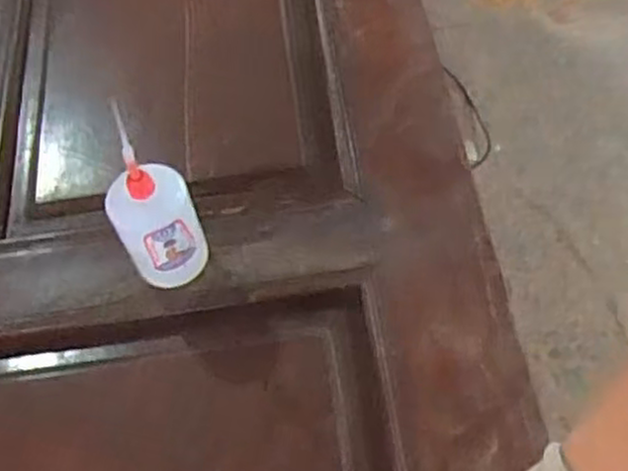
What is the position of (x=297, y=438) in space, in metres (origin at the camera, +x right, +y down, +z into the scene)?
(-0.011, 0.135, 0.511)

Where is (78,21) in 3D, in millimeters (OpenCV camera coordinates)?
(-224, -204, 735)

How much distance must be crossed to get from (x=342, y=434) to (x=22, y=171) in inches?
14.26

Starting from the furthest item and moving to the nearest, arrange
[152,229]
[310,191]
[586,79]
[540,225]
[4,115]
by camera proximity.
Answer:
[586,79]
[540,225]
[4,115]
[310,191]
[152,229]

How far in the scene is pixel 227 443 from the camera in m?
0.512

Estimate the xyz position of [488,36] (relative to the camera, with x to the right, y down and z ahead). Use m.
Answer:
(0.392, -0.449, 1.739)

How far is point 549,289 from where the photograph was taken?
1384mm

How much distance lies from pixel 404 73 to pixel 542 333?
31.86 inches

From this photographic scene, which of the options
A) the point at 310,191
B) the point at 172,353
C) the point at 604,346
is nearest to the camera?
the point at 172,353

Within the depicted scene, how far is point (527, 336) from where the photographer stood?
134.0 cm

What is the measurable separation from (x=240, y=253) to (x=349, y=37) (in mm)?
236

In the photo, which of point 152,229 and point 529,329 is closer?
point 152,229

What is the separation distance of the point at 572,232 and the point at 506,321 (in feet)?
3.100

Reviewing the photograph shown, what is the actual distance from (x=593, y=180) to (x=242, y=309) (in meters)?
1.096

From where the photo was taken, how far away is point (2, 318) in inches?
22.10

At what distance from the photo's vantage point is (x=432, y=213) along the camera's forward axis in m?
0.593

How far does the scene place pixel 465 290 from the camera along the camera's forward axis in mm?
553

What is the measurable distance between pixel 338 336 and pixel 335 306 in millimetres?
25

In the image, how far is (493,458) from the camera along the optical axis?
1.598ft

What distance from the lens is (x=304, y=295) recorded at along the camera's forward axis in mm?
566

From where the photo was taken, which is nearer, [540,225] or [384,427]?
[384,427]

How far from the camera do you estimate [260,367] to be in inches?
21.27

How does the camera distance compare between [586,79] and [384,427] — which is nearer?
[384,427]
